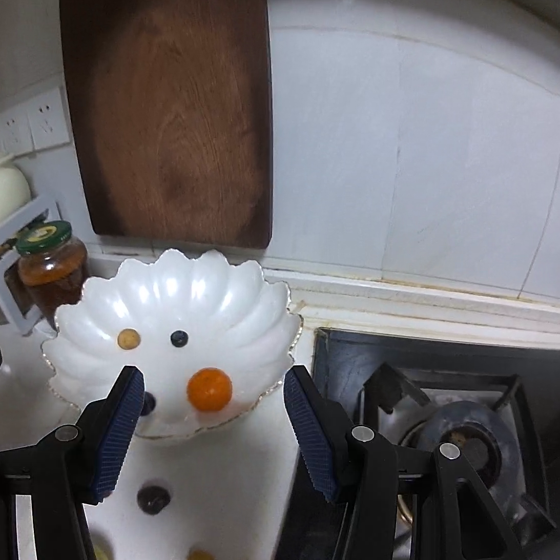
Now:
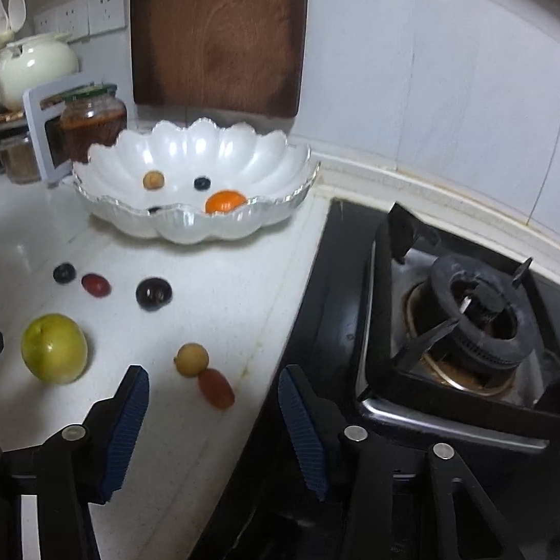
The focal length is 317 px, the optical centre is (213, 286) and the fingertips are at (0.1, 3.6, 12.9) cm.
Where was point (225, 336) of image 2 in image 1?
[225, 532]
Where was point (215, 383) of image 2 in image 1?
out of view
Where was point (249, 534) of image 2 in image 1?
out of view
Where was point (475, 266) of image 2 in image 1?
[463, 409]
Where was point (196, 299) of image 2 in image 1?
[193, 497]
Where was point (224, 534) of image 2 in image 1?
out of view
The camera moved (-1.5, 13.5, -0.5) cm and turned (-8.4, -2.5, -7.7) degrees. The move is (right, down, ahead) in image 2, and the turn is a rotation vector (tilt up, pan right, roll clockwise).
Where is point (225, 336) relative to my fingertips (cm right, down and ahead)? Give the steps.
Same point in image 1: (225, 532)
Lens distortion: too large to triangulate
Estimated depth ≈ 23.7 cm
Right of the camera = (x - centre x) × depth / focal length = (225 - 213) × 23.7 / 317 = 0.9 cm
Down from the camera = (y - centre y) × depth / focal length = (336 - 286) × 23.7 / 317 = 3.7 cm
From the fingertips = (right, down, depth) - fingertips = (0.9, 3.7, 23.7) - (0.1, 3.6, 12.9) = (0.8, 0.1, 10.8) cm
Between the fingers? no
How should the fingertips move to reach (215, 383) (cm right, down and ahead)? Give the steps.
Same point in image 1: out of view, so can't triangulate
Estimated depth ≈ 19.5 cm
Right of the camera ≈ 0.2 cm
Down from the camera ≈ 6.2 cm
From the fingertips = (right, down, depth) - fingertips = (0.2, 6.2, 19.5) - (0.1, 3.6, 12.9) = (0.1, 2.6, 6.6) cm
Between the fingers? no
